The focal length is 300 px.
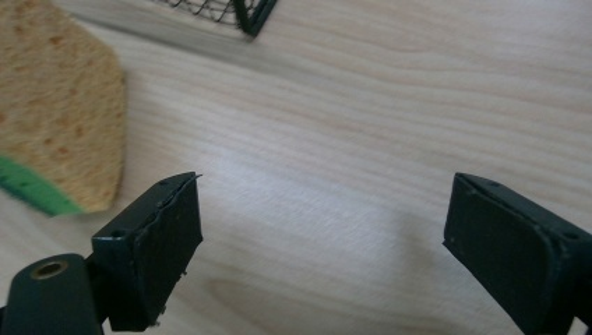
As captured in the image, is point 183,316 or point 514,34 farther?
point 514,34

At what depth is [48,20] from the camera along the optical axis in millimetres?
105

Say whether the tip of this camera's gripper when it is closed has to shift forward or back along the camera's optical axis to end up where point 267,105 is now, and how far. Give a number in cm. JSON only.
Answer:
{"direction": "forward", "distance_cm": 2.7}

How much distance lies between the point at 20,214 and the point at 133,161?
0.169ft

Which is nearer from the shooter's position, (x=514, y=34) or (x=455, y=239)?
(x=455, y=239)

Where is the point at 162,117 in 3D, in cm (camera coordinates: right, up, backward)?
(-6.2, 2.3, -14.1)

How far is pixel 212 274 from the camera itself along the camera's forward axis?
0.116 m

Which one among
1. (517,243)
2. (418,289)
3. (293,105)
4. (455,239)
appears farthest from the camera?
(293,105)

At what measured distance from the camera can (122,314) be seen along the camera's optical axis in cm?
6.3

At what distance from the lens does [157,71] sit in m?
0.150

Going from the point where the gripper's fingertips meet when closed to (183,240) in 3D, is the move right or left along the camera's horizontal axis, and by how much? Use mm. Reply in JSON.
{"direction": "left", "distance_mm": 39}

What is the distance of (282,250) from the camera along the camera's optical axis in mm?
117

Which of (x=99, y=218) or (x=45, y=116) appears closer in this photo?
(x=45, y=116)

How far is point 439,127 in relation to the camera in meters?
0.130

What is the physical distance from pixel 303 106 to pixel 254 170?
3.7cm

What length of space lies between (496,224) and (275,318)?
0.078 metres

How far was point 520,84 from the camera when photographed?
135 mm

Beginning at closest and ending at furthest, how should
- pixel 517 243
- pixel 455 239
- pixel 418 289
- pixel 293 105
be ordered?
1. pixel 517 243
2. pixel 455 239
3. pixel 418 289
4. pixel 293 105

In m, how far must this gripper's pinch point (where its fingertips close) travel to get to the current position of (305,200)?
0.014

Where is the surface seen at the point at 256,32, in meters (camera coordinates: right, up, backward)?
(-0.020, 0.067, -0.151)

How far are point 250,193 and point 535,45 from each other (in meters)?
0.148

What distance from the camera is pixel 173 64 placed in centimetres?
15.1

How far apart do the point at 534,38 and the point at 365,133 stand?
0.096 meters

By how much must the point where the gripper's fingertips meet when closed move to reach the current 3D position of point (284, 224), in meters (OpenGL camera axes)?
(-0.013, -0.016, -0.008)

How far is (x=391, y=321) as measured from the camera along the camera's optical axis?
0.106 metres

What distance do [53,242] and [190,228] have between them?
80 millimetres

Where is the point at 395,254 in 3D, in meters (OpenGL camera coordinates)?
(0.038, -0.033, -0.114)
